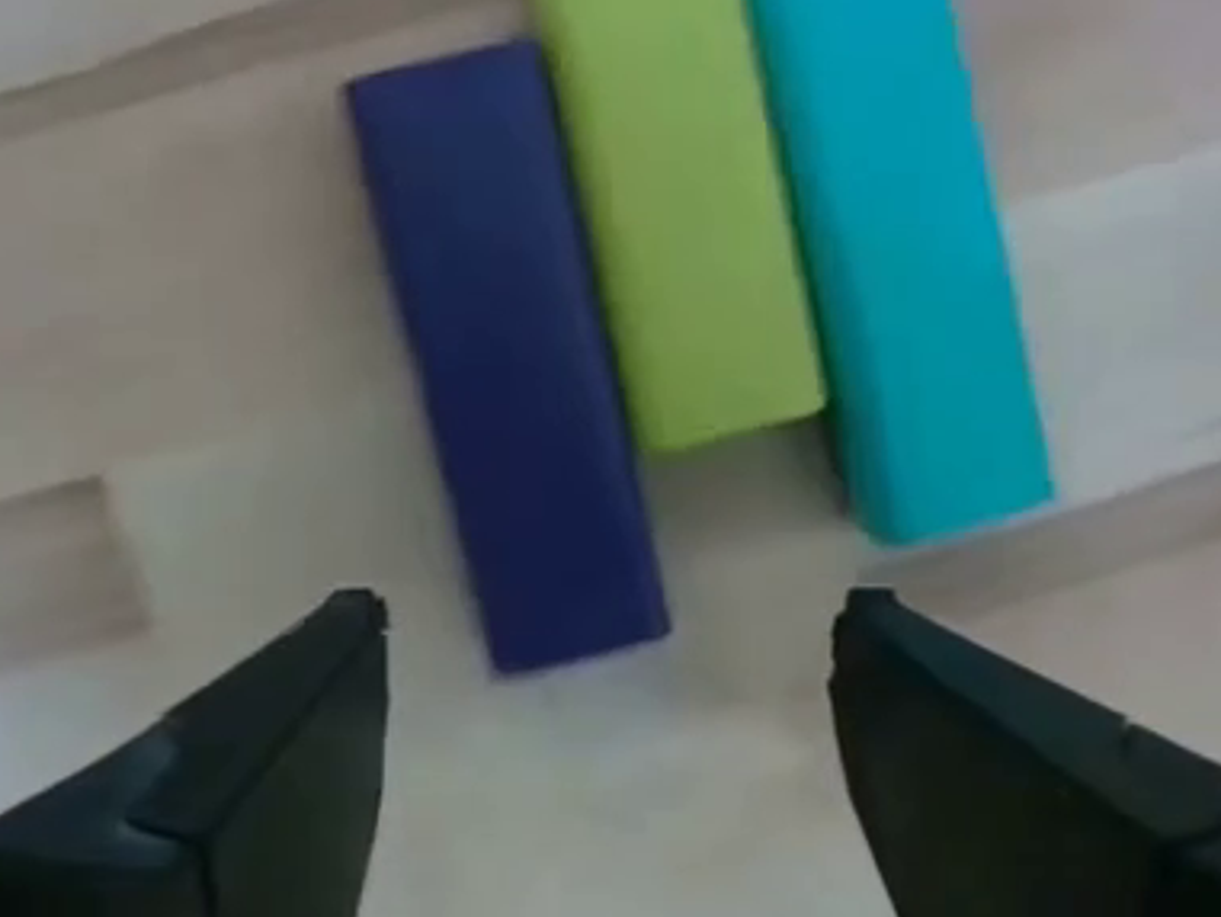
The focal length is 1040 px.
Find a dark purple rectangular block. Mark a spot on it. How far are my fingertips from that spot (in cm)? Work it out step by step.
Where the fingertips would meet: pixel (615, 634), depth ≈ 11.0 cm
Dark purple rectangular block: pixel (463, 152), depth ≈ 12.3 cm
Forward = object depth - fingertip depth = 12.3 - 11.0 = 1.3 cm
Right of the fingertips ≈ -1.7 cm
Down from the fingertips ≈ -5.5 cm
Distance = √(forward² + right² + down²) = √(1.3² + (-1.7)² + (-5.5)²) = 5.9 cm
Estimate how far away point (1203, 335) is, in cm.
14.7
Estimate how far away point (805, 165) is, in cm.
12.7
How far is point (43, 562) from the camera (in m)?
0.14
